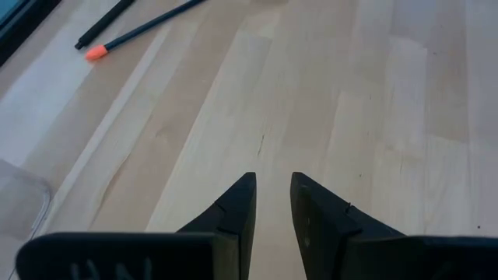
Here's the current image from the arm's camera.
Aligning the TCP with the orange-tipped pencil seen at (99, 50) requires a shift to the left.
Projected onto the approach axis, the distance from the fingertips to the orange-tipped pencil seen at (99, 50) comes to 21.6 cm.
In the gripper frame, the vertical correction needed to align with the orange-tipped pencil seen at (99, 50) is 5.6 cm up.
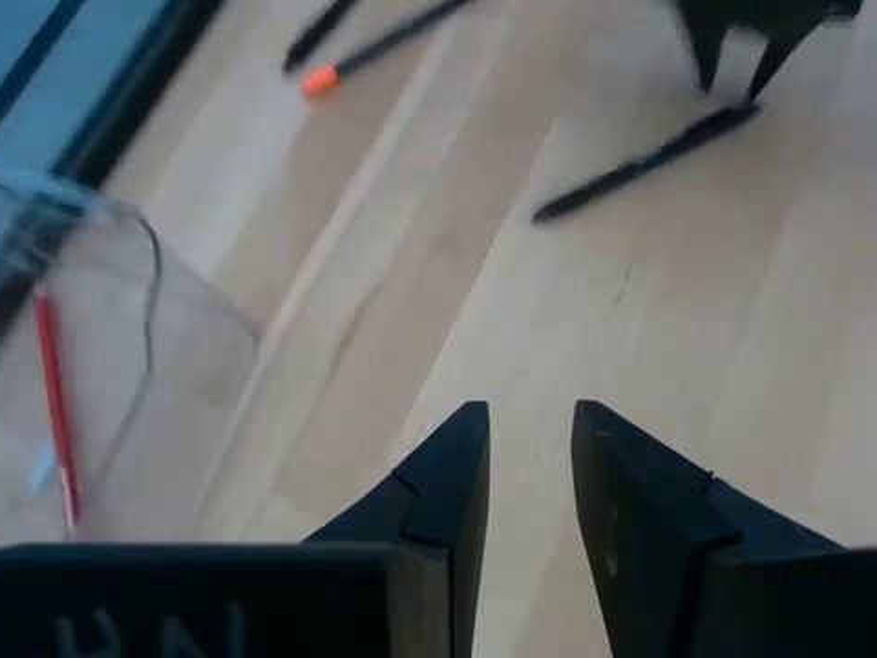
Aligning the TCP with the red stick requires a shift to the left.
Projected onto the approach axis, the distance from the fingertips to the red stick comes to 23.1 cm.
